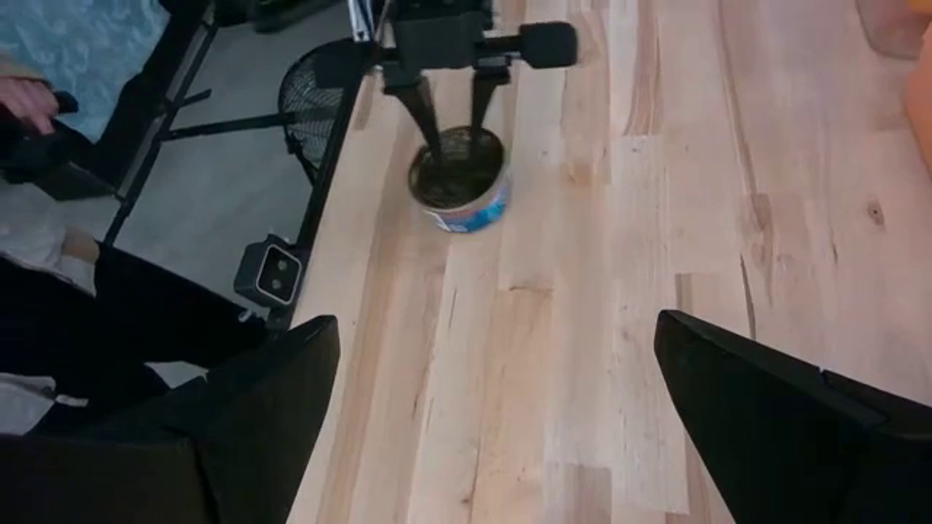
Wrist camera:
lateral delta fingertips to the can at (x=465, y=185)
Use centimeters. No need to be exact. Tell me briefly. About 1 cm to the left.
